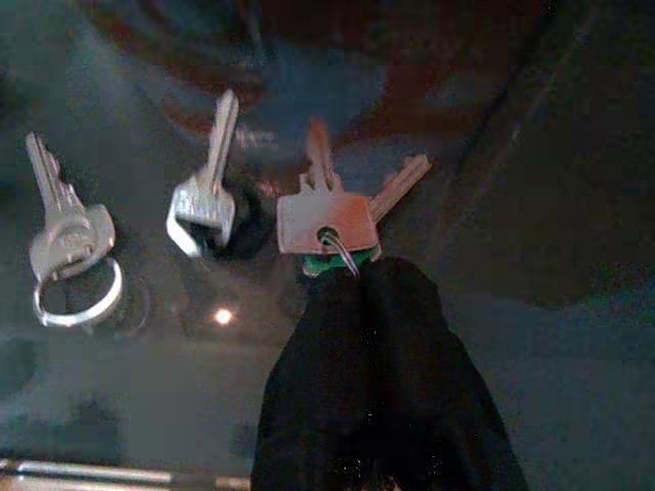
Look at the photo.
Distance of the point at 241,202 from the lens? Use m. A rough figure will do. about 0.12 m
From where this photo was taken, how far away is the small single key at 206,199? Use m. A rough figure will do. about 0.12 m
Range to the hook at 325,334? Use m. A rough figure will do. I don't see the hook anywhere in the frame.
